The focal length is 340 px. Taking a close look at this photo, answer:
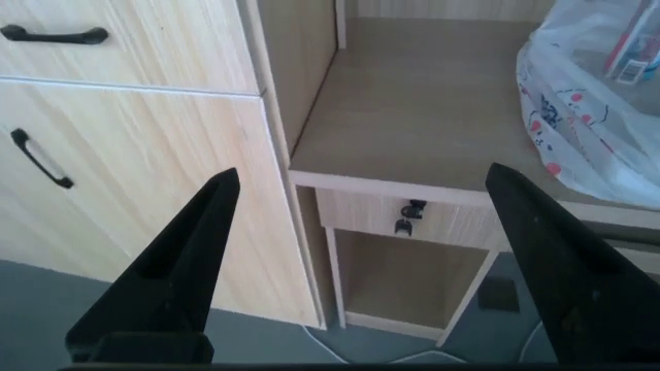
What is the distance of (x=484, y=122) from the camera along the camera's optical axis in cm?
47.0

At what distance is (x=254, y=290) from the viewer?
0.762 metres

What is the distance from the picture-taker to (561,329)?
3.43 inches

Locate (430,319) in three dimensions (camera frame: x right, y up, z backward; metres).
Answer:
(0.245, -0.319, -0.839)

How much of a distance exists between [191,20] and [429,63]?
397mm

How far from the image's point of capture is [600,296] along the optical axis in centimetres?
7.4

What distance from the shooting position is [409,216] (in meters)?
0.447

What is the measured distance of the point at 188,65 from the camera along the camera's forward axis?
0.345 meters

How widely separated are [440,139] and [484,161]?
0.062 metres

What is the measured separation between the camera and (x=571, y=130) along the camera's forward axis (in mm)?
380

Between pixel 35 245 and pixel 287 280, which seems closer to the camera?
pixel 287 280

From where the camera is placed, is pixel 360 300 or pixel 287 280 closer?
pixel 287 280

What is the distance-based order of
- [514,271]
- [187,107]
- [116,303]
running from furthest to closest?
1. [514,271]
2. [187,107]
3. [116,303]

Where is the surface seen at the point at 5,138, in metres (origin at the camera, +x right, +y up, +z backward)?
(-0.501, 0.082, -0.511)

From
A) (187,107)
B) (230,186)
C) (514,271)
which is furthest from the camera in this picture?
(514,271)

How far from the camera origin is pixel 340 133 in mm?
473

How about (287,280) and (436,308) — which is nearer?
(287,280)

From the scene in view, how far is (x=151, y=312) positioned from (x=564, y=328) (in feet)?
0.329

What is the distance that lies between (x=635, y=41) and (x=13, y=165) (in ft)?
3.089

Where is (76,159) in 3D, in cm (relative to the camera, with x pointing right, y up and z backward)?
(-39.3, 5.1, -51.3)

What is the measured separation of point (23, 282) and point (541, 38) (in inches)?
59.82

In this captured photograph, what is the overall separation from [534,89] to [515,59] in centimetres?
15.1

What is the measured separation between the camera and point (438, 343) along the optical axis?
2.941 feet
